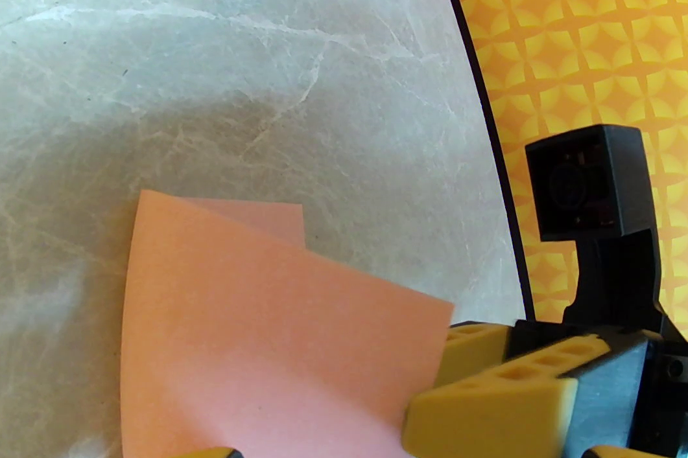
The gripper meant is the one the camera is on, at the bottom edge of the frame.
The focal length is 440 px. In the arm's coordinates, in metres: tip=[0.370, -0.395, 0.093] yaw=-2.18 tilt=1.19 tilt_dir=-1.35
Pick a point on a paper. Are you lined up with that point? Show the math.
Paper: at (270, 369)
Where the gripper would land if lowered straight down: (305, 444)
Offset right in the image ≈ -0.010 m
Offset up in the image ≈ 0.019 m
Image right, in the arm's axes = (cos(yaw), sin(yaw)) = (cos(-2.18), sin(-2.18)) = (-0.572, -0.820)
Image up, in the arm's axes = (-sin(yaw), cos(yaw)) = (0.820, -0.572)
Move = offset right × image right + offset up × image up = -0.010 × (-0.572, -0.820) + 0.019 × (0.820, -0.572) = (0.021, -0.003) m
Goal = tip + move = (0.370, -0.395) + (0.021, -0.003) = (0.391, -0.398) m
Length of the move = √(0.021² + (-0.003)²) = 0.021 m
Lined up (within 0.02 m)? 0.021 ≥ 0.02, so no
